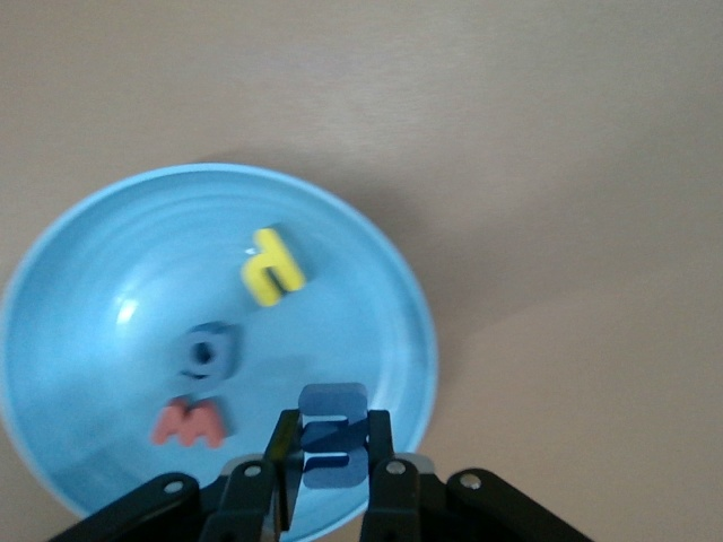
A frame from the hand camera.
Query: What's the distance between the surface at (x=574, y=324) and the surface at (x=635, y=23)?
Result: They're about 6.0 in apart.
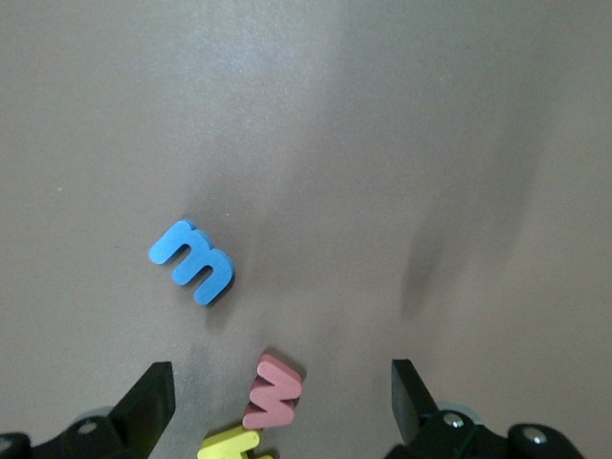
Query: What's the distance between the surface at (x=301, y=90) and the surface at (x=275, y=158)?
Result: They're about 1.3 in apart.
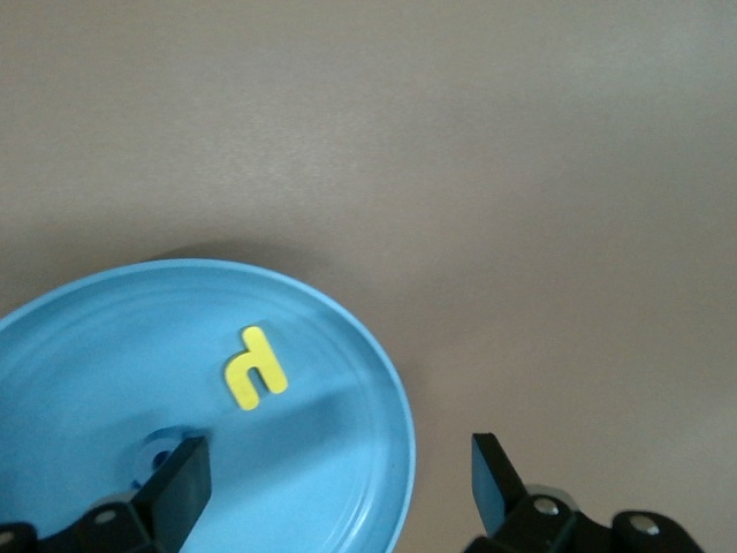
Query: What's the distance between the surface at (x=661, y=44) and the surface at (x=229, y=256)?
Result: They're about 11.1 in apart.
